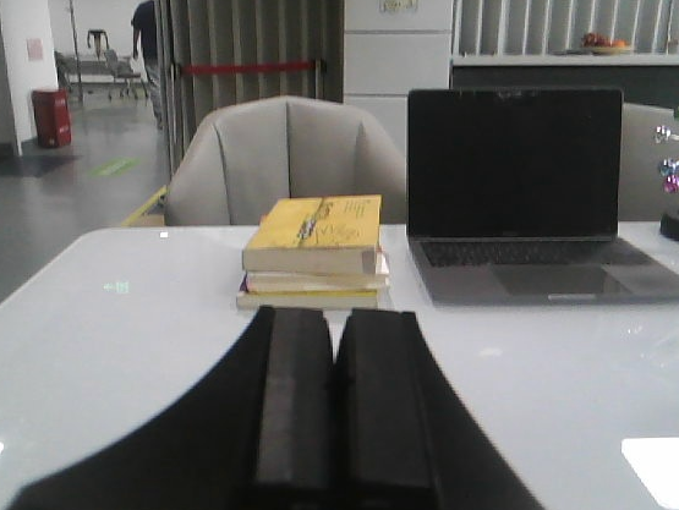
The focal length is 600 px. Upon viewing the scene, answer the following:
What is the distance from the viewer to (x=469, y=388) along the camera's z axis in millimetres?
506

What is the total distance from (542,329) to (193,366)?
0.336 meters

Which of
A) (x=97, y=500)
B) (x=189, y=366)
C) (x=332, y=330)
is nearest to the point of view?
(x=97, y=500)

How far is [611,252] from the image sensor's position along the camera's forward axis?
784 mm

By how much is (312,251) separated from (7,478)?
33.2 centimetres

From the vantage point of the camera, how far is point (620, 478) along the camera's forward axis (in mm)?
407

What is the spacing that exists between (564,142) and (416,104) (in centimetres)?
21.3

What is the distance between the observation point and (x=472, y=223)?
844 mm

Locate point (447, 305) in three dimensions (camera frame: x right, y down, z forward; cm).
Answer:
(11.6, 5.4, 65.4)

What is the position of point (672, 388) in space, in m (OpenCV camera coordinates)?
(0.274, 0.109, 0.507)

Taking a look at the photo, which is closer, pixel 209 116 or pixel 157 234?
pixel 157 234

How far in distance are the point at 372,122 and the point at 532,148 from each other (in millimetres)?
417

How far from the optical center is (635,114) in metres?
1.101

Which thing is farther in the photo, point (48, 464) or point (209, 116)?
point (209, 116)

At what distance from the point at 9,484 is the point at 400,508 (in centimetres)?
41.5

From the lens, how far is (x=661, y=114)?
106.3cm

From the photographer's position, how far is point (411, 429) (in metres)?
0.081

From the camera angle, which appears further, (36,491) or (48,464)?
(48,464)

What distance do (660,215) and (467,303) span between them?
1.944ft

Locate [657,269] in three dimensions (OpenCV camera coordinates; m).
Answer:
(0.381, 0.017, 0.729)

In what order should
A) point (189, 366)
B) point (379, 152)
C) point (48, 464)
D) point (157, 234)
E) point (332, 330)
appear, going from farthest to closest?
point (379, 152) > point (157, 234) > point (332, 330) > point (189, 366) > point (48, 464)

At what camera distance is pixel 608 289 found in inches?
26.53

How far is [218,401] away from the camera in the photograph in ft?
0.279
